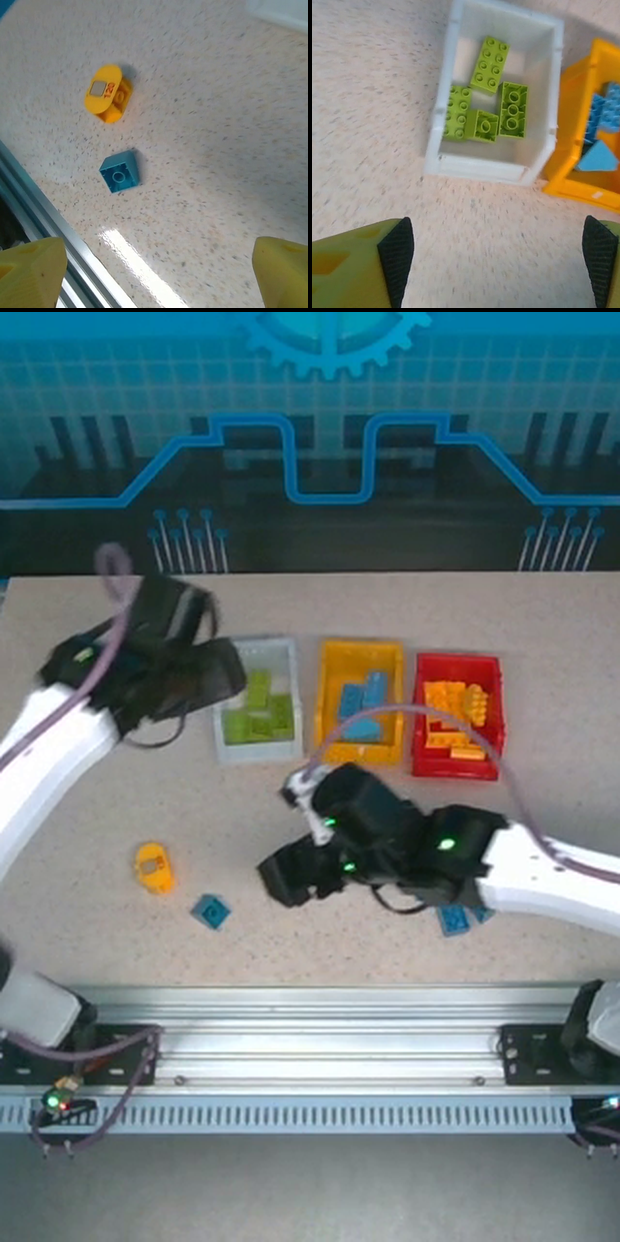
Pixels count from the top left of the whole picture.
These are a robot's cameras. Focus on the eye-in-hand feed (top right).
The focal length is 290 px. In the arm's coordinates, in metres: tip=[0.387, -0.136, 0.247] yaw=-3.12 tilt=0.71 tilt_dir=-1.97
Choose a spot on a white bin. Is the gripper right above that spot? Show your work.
White bin: pixel (502, 170)
Spot straight below the gripper: (426, 192)
Offset right in the picture ≈ 0.075 m
Offset up in the picture ≈ 0.023 m
Picture right, in the arm's axes = (cos(yaw), sin(yaw)) = (cos(-3.12), sin(-3.12)) = (-1.000, -0.022)
Picture up, in the arm's axes = (-sin(yaw), cos(yaw)) = (0.022, -1.000)
Move = offset right × picture right + offset up × picture up = 0.075 × (-1.000, -0.022) + 0.023 × (0.022, -1.000) = (-0.074, -0.025) m
Target = tip + move = (0.387, -0.136) + (-0.074, -0.025) = (0.313, -0.161) m
Distance to move = √((-0.074)² + (-0.025)²) = 0.078 m
Lined up (within 0.02 m)? 0.078 ≥ 0.02, so no
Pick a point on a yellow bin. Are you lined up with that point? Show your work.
Yellow bin: pixel (593, 192)
Spot straight below the gripper: (426, 192)
Offset right in the picture ≈ 0.185 m
Offset up in the picture ≈ 0.000 m
Picture right, in the arm's axes = (cos(yaw), sin(yaw)) = (cos(-3.12), sin(-3.12)) = (-1.000, -0.022)
Picture up, in the arm's axes = (-sin(yaw), cos(yaw)) = (0.022, -1.000)
Move = offset right × picture right + offset up × picture up = 0.185 × (-1.000, -0.022) + 0.000 × (0.022, -1.000) = (-0.185, -0.004) m
Target = tip + move = (0.387, -0.136) + (-0.185, -0.004) = (0.202, -0.140) m
Distance to move = √((-0.185)² + (-0.004)²) = 0.185 m
Lined up (within 0.02 m)? 0.185 ≥ 0.02, so no
